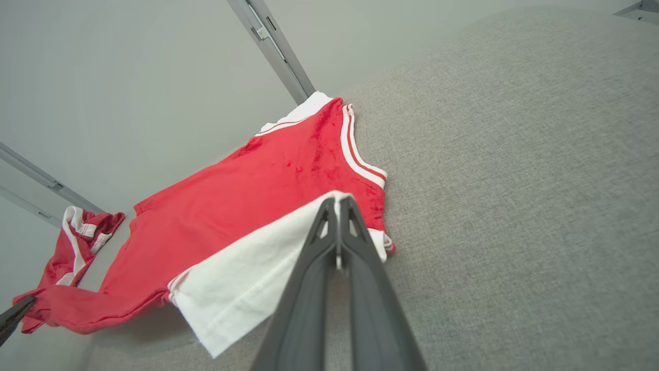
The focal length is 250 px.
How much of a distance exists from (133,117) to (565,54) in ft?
3.191

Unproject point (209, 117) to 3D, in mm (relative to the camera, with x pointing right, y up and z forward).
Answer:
(-362, 204, 760)

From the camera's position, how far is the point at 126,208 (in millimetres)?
992

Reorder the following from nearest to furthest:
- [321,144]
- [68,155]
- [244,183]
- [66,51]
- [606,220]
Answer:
[606,220] < [321,144] < [244,183] < [66,51] < [68,155]

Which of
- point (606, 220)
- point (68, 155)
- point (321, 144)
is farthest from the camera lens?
point (68, 155)

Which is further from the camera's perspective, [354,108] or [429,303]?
[354,108]

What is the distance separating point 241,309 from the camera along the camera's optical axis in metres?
0.121

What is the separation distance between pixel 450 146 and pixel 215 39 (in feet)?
2.170

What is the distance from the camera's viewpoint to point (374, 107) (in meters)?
0.306

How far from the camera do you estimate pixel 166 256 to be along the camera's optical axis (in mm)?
296

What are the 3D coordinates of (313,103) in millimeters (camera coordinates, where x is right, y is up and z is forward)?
(-26, 130, 403)

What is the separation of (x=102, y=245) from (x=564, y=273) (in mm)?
668

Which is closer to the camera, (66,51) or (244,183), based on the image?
(244,183)

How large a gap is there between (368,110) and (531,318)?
0.815 ft

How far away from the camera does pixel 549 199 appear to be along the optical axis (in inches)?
5.77

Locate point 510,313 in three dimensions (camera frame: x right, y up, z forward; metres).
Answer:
(0.091, -0.065, 0.124)

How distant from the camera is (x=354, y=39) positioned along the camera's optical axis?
656 millimetres

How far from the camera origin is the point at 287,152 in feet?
1.051

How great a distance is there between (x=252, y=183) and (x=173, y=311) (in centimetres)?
15.4

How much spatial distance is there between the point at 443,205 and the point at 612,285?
0.295 ft

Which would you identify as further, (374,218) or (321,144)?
(321,144)

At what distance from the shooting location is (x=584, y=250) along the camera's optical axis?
0.124 metres

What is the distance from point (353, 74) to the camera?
0.715 m
